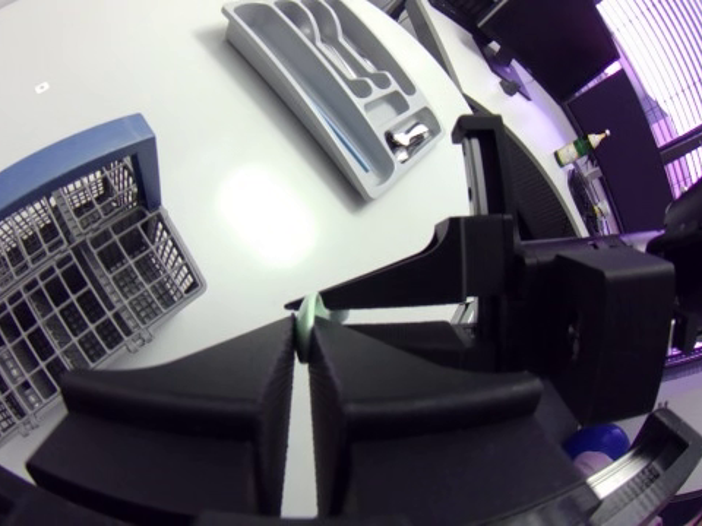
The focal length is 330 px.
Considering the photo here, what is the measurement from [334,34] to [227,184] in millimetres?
376

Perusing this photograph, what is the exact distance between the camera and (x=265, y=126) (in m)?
0.40

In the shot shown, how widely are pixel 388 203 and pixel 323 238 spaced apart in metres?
0.13

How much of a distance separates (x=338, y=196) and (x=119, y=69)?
13.57 inches

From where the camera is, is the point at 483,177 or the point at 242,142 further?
the point at 242,142

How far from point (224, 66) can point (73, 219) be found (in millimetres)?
340

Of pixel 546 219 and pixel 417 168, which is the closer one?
pixel 417 168

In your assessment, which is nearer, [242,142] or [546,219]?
[242,142]

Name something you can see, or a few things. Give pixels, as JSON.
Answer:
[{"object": "drawer tray", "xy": [284, 66]}]

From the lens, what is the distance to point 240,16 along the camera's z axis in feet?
1.23

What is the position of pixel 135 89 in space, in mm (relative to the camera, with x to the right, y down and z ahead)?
(-257, -211, 300)

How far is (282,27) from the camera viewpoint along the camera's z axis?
0.40m

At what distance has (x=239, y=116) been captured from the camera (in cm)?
37.6

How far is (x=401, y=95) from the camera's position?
517 millimetres

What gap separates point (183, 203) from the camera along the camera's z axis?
31.3 cm

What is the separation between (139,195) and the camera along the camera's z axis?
0.17 meters

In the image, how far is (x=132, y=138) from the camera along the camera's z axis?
10.7cm

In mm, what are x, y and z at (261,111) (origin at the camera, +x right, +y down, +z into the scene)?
(-116, -202, 397)
